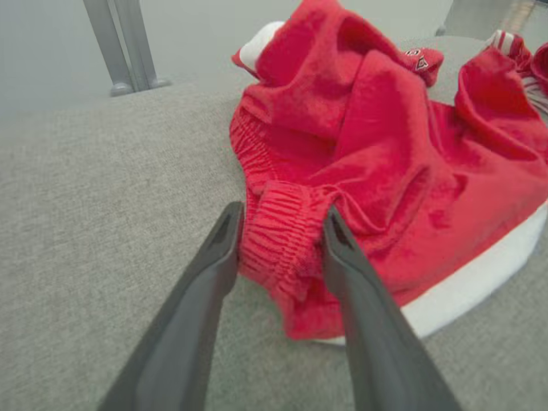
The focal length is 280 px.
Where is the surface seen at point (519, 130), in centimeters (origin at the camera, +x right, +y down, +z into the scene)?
(16.0, -4.9, 17.5)

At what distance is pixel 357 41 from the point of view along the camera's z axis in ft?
0.427

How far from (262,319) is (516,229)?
0.441 feet

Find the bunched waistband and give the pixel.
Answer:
(278,239)

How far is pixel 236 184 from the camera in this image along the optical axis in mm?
160

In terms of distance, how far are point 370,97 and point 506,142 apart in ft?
0.339

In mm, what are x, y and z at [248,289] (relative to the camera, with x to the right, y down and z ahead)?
(-11, 36, 120)

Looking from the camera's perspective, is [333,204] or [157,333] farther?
[333,204]

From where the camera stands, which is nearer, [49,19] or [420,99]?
[420,99]

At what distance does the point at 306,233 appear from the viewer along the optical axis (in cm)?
9.7

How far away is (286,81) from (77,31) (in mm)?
475

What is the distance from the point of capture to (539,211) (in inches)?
5.77

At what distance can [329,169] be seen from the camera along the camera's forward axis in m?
0.126

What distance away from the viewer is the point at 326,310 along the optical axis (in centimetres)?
10.4

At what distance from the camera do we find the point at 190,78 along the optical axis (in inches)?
21.76

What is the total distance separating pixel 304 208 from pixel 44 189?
0.487 feet

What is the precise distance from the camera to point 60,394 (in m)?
0.091

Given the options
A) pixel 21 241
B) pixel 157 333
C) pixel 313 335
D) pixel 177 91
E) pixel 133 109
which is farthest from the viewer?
pixel 177 91
